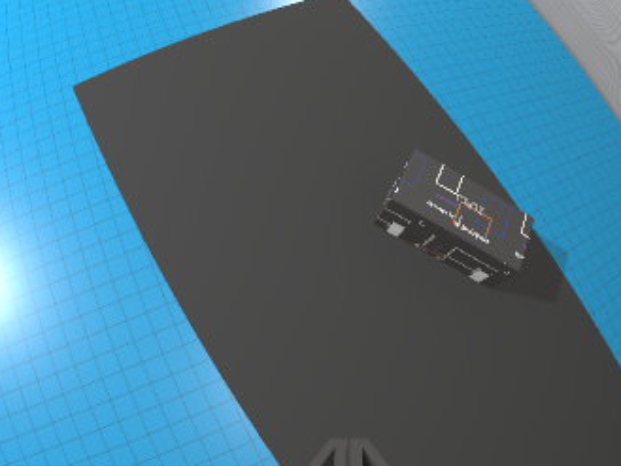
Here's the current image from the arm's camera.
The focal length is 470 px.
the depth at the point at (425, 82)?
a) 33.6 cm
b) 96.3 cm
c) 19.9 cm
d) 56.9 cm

a

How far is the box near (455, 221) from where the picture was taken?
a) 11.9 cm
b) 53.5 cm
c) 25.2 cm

c

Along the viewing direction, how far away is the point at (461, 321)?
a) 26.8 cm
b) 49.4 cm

a

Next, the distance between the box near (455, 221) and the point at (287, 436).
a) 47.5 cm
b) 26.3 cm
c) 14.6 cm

c

